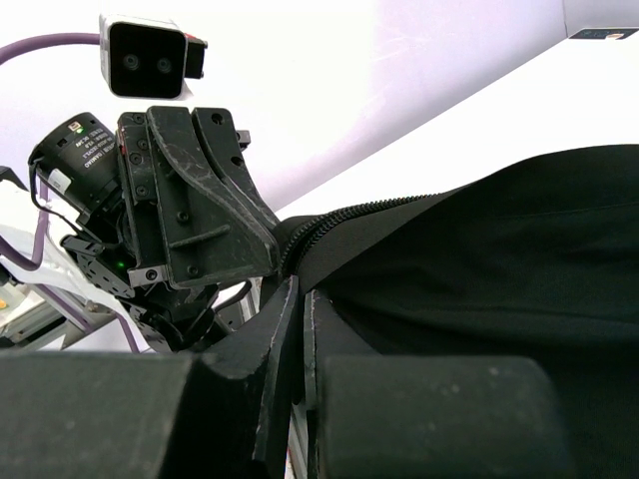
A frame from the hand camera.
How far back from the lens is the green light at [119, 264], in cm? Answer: 31.6 centimetres from the camera.
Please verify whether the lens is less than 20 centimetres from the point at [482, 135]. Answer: no
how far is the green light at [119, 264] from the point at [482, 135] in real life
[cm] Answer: Just about 53.1 centimetres.
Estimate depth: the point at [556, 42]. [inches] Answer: It's roughly 29.3 inches from the lens.
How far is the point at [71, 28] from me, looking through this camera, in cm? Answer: It's 53.2 centimetres away.
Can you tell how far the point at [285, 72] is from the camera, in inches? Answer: I'd say 25.1 inches.
